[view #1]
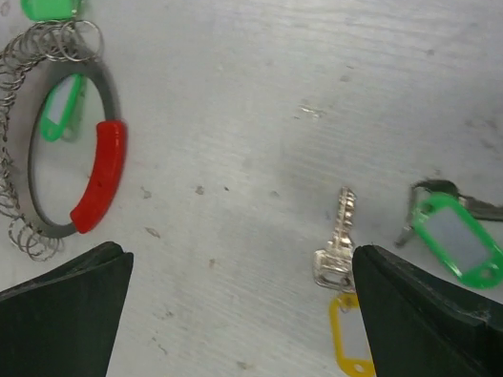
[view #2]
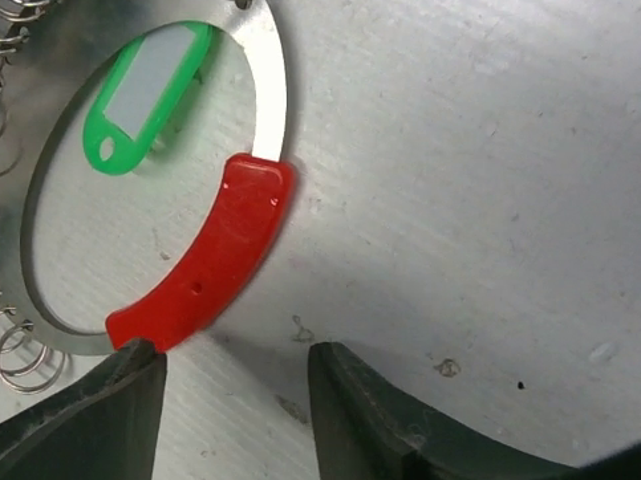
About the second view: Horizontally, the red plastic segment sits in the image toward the left.
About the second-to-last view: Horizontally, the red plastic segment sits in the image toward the left.
